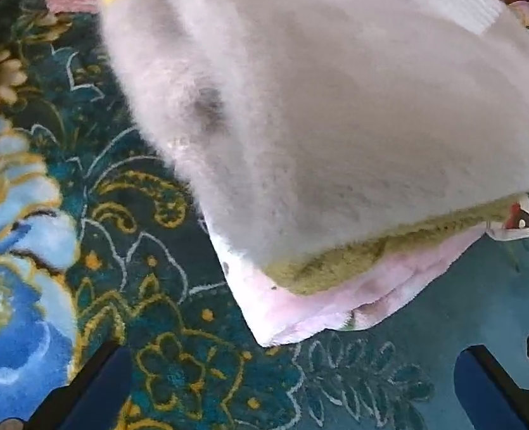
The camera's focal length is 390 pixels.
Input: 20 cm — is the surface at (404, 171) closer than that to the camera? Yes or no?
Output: yes
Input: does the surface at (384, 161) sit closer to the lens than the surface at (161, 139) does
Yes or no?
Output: yes
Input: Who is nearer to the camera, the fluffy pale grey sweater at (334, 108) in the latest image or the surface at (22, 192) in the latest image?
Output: the fluffy pale grey sweater at (334, 108) in the latest image
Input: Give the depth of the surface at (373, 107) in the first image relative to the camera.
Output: 11.2 cm
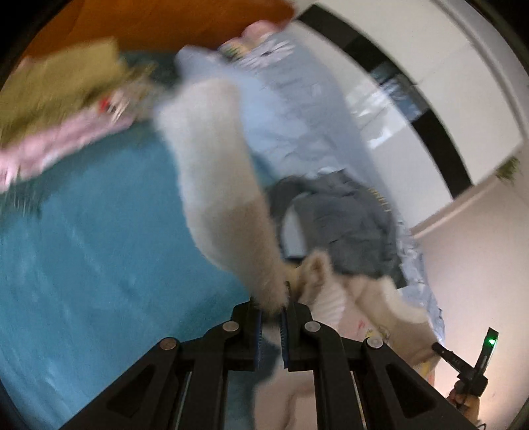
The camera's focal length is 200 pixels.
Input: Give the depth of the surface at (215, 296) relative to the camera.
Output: 26.8 cm
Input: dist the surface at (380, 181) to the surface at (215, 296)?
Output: 105.6 cm
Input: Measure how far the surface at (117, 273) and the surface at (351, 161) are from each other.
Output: 92.6 cm
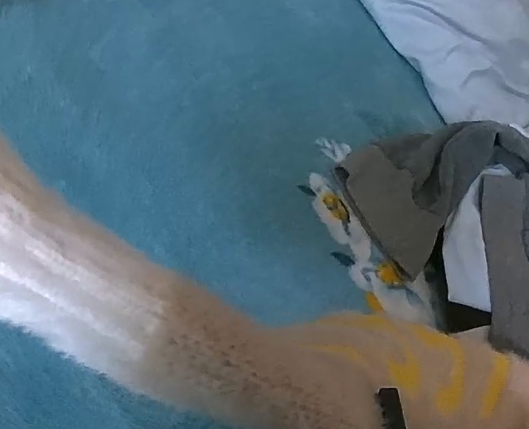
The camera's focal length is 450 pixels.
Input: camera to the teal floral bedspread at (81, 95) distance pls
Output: 24.3 cm
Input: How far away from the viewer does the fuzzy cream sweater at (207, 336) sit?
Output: 8.0 cm
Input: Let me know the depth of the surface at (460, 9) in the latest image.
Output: 43.2 cm
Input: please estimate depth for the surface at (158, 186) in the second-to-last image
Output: 28.3 cm
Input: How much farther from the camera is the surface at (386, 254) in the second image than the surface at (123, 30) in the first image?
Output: 27.1 cm
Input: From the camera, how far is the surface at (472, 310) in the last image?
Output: 31.7 cm
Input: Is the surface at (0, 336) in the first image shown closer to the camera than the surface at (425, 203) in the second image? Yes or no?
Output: yes
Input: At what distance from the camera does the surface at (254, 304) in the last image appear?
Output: 25.4 cm
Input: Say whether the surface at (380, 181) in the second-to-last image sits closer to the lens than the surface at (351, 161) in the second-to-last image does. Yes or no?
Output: no
